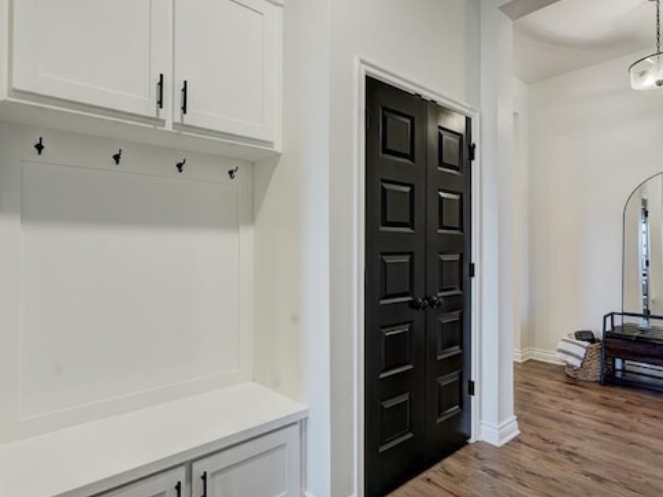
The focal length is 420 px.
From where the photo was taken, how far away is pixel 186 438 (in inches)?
67.4

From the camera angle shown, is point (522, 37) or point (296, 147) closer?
point (296, 147)

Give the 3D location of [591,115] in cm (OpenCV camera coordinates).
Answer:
(258, -132, 398)

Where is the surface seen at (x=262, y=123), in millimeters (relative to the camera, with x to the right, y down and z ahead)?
(-318, -588, 2037)

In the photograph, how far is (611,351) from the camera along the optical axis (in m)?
3.44

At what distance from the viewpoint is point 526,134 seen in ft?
14.7

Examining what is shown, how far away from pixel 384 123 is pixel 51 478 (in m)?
1.90

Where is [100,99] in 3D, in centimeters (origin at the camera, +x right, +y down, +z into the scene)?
(-83, -54, 162)

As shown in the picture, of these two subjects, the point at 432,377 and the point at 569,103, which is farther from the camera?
the point at 569,103

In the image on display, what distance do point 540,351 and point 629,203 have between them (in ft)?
5.76

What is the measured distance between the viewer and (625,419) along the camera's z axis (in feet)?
9.38

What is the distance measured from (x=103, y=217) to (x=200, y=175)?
1.54 feet

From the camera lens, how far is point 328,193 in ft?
6.07

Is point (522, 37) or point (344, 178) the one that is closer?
point (344, 178)

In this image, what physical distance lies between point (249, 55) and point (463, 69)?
1.31 meters

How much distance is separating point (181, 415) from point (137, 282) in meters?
0.62

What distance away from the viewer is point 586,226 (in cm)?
402

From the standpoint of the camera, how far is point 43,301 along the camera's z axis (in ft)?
5.87

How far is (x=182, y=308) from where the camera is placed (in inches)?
83.9

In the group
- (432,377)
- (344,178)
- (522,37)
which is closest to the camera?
(344,178)

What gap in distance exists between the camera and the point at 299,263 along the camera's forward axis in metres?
2.01

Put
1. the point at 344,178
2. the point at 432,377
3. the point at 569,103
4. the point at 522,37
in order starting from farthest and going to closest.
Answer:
1. the point at 569,103
2. the point at 522,37
3. the point at 432,377
4. the point at 344,178

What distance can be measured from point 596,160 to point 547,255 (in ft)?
3.47
